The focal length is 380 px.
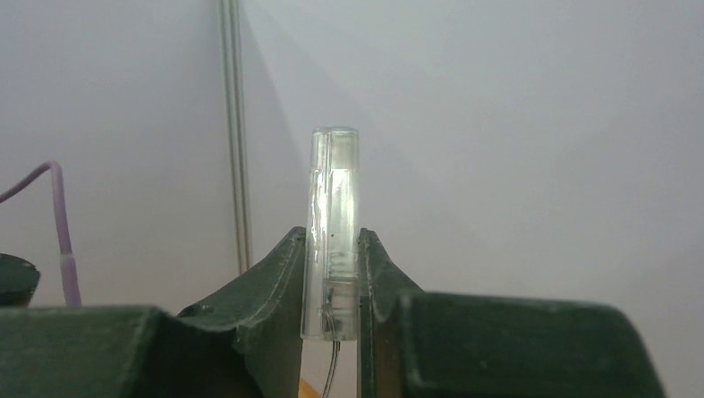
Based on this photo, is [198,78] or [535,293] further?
[198,78]

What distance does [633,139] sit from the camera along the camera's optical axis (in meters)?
0.380

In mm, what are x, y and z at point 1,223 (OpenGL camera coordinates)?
(-619, -43, -657)

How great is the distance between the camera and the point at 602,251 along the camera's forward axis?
0.419 m

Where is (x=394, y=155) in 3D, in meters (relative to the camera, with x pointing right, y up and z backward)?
(0.067, 0.068, -0.599)

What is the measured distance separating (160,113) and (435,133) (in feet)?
1.938

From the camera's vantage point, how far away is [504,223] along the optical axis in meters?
0.494

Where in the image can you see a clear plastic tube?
[333,195]

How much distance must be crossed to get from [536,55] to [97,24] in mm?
751

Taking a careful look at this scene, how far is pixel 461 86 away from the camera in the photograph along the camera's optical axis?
500mm

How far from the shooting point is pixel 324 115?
69.8cm

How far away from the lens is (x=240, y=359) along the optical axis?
6.3 centimetres

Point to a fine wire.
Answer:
[331,375]

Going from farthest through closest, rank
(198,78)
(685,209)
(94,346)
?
(198,78), (685,209), (94,346)

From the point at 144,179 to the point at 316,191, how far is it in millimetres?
798

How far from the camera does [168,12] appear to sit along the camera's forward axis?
77.3 cm

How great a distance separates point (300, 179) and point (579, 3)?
545 millimetres

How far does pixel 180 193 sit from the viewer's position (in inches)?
34.04

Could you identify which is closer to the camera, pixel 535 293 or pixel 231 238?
pixel 535 293
